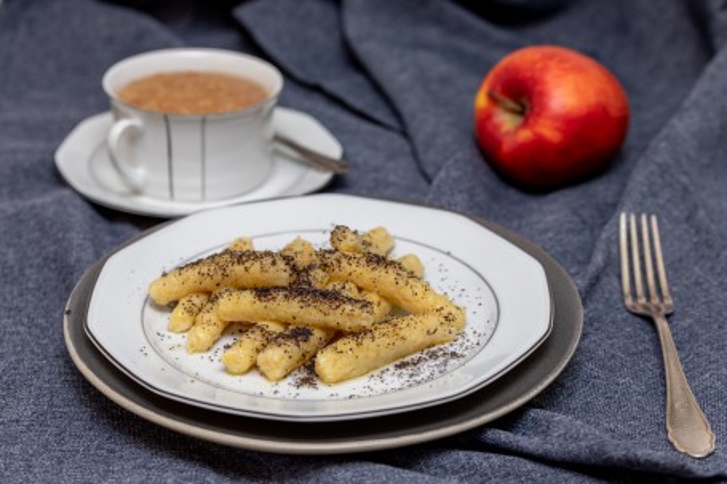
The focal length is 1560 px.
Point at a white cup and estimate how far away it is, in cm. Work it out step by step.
Pixel: (192, 136)
Opposite edges: (109, 131), (272, 130)
Size in pixels = √((272 − 109)² + (131 − 130)²) = 163 px
Physical size ≈ 8.3 cm
Distance from the camera = focal length × physical size / size in pixels = 1560 × 8.3 / 163 = 79.4 cm
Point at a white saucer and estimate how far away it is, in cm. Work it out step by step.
Pixel: (114, 194)
Opposite edges: (63, 174), (341, 155)
Size in pixels = √((341 − 63)² + (174 − 155)²) = 279 px
Physical size ≈ 14.7 cm
Distance from the camera = focal length × physical size / size in pixels = 1560 × 14.7 / 279 = 82.2 cm
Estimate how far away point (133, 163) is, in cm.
79.8
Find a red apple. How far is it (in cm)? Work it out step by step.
Pixel: (550, 115)
Opposite edges: (475, 115), (628, 115)
Size in pixels = 628 − 475 = 153 px
Physical size ≈ 8.1 cm
Distance from the camera = focal length × physical size / size in pixels = 1560 × 8.1 / 153 = 82.6 cm
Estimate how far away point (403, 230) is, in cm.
73.1
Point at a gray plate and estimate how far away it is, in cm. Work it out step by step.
Pixel: (337, 430)
Opposite edges: (107, 396), (563, 368)
Size in pixels = √((563 − 107)² + (396 − 368)²) = 457 px
Physical size ≈ 17.5 cm
Distance from the camera = focal length × physical size / size in pixels = 1560 × 17.5 / 457 = 59.7 cm
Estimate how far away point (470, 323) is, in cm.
66.2
